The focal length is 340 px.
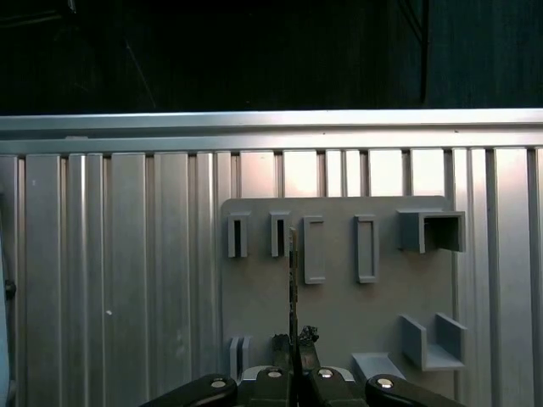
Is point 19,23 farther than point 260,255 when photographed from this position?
Yes

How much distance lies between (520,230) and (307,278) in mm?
206

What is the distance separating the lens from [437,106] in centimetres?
114.5

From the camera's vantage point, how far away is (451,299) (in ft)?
0.994

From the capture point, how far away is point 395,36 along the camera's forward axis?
1147mm

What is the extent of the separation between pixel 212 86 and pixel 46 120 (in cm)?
88.7

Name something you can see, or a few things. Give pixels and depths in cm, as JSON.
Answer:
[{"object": "holder plate", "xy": [339, 315], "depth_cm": 30.1}]

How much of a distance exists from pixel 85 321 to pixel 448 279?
1.094ft

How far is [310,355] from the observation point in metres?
0.143

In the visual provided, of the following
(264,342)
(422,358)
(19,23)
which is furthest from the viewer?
(19,23)

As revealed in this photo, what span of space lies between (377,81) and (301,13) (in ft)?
1.151

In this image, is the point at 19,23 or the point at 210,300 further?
the point at 19,23

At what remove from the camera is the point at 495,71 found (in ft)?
3.802

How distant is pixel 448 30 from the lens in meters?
1.160

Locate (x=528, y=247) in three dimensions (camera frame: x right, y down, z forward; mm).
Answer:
(240, 37, 310)

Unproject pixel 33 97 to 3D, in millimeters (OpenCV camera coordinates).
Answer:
(-795, -370, 1115)

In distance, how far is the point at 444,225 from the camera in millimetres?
287

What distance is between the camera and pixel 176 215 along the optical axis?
30.7 centimetres
